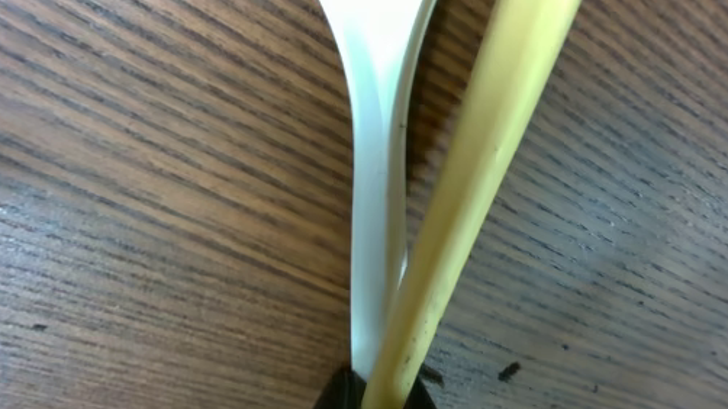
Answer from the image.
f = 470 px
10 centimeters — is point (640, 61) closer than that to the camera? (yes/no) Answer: Yes
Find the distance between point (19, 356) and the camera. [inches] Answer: 3.4 inches
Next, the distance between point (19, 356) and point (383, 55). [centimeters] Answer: 8.4 centimeters
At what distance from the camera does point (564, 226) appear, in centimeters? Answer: 9.2 centimeters
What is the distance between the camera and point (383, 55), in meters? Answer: 0.073 meters
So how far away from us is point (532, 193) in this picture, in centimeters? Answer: 8.8 centimeters
